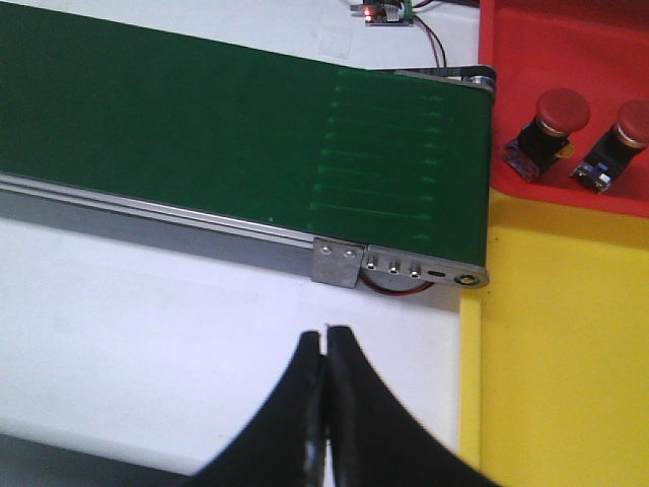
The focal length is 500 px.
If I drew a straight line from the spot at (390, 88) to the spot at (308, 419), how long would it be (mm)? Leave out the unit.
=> 335
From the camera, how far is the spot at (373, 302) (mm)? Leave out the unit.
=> 374
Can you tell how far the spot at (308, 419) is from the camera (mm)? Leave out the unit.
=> 77
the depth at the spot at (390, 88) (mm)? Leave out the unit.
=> 378
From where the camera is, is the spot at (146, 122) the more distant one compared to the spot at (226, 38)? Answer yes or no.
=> no
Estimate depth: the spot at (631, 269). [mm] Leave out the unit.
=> 396
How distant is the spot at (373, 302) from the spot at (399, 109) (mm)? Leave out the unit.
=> 145
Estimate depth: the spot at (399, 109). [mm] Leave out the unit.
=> 370
